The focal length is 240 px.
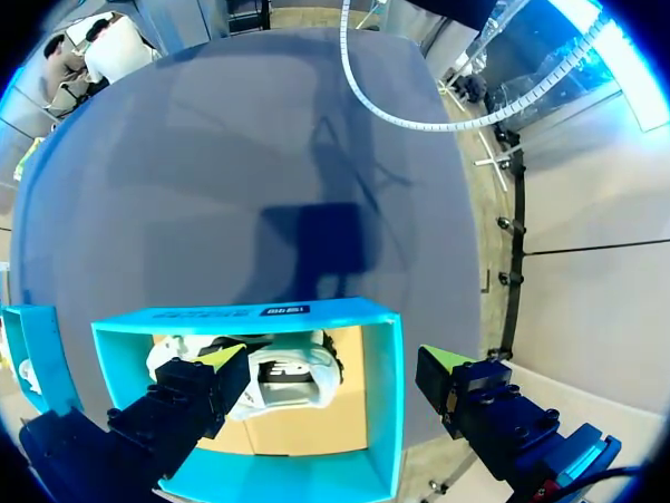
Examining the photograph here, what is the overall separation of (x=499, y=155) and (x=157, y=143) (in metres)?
1.895

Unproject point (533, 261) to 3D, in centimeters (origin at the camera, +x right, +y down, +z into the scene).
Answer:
(123.1, 4.9, 107.9)

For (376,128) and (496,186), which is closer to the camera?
(376,128)

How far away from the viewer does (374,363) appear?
0.929ft

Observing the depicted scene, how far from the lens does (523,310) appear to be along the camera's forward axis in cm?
109.3

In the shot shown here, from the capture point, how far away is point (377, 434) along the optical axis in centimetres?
27.0

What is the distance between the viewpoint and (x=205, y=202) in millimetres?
331

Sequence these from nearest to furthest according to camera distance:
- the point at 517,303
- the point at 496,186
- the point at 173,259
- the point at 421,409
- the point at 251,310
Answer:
1. the point at 251,310
2. the point at 173,259
3. the point at 421,409
4. the point at 517,303
5. the point at 496,186

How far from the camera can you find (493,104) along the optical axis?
1275 millimetres

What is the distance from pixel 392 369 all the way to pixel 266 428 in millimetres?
265

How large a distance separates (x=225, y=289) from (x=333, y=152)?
0.276 metres

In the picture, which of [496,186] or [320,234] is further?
[496,186]

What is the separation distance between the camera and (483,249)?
1260mm

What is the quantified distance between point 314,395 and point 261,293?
164 mm

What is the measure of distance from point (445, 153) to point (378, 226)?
0.214m

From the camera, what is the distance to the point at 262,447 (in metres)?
0.297

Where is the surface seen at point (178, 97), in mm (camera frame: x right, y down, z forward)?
(-328, -330, 336)

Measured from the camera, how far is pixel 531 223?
1147mm

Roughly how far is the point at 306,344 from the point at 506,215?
1.652 meters

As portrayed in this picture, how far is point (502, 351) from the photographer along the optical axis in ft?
3.782

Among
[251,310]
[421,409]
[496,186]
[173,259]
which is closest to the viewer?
[251,310]

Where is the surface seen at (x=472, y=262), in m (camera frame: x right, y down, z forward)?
(0.252, 0.019, 0.382)
